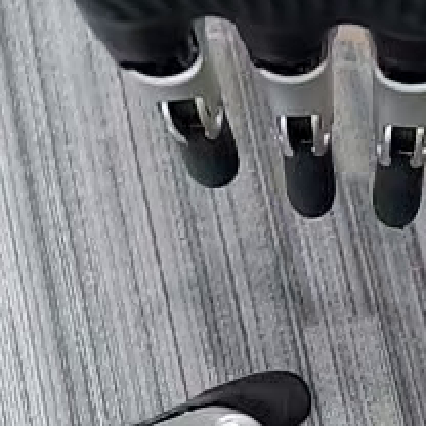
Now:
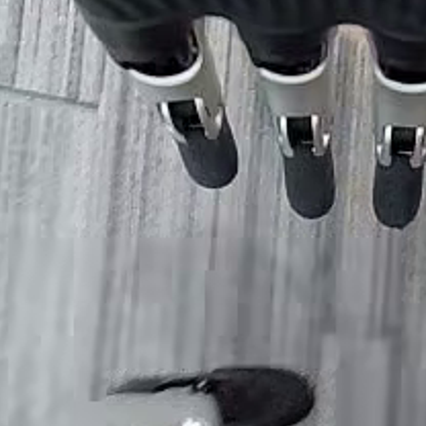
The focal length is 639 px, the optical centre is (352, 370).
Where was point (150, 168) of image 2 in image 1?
[72, 211]
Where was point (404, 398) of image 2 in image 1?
[408, 367]
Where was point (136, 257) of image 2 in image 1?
[82, 304]
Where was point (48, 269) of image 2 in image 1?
out of view
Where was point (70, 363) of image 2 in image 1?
out of view
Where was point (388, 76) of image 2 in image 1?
on the gripper
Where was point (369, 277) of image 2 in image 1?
[333, 253]
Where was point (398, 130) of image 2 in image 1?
on the gripper
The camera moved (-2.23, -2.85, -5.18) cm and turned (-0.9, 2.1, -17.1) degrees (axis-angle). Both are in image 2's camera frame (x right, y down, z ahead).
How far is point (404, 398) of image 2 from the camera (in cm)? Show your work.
In image 1: (408, 367)
Lens distortion: small
Without the rotation = (408, 367) rotated by (0.9, -2.1, 17.1) degrees = (385, 370)
Shift in y = 370 − 398 = -28 px
Pixels from centre = 370 − 370 = 0 px
Depth = (focal length × move down − pixels from centre × move ahead) / shift = (639 × (-2.85) − 0 × (-5.18)) / (-28) = (-1821.15 − 0) / (-28) = -1821.15 / (-28) = 65.0 cm
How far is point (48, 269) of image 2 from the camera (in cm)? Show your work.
In image 1: out of view, so can't triangulate
Depth ≈ 56.5 cm
